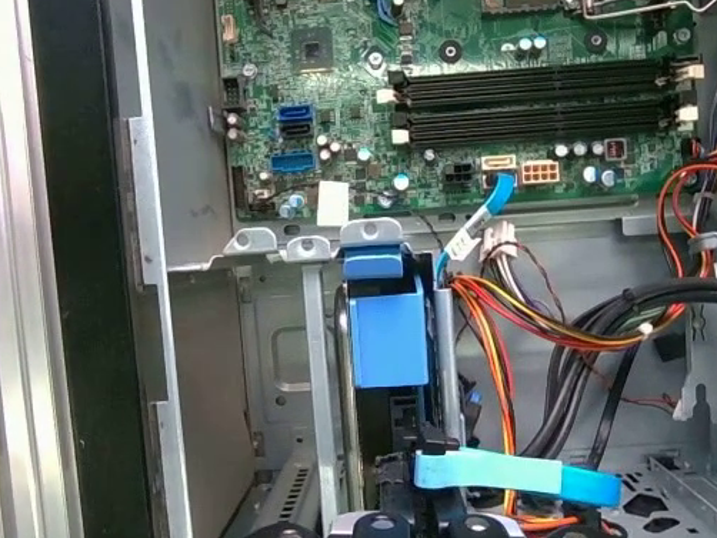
### Pixel (237, 184): more than 10 cm from the lens or not? Return a boolean.
true

### Pixel (694, 147): more than 52 cm from the lens or not? Return a boolean.
false

### The disk at (387, 318): more than 7 cm from the lens or not? Return a boolean.
true

### Pixel (17, 331): more than 20 cm from the lens or not? Return a boolean.
true

### Pixel (186, 10): more than 20 cm from the lens or not? Return a boolean.
true

### Pixel (310, 62): more than 20 cm from the lens or not? Return a boolean.
true

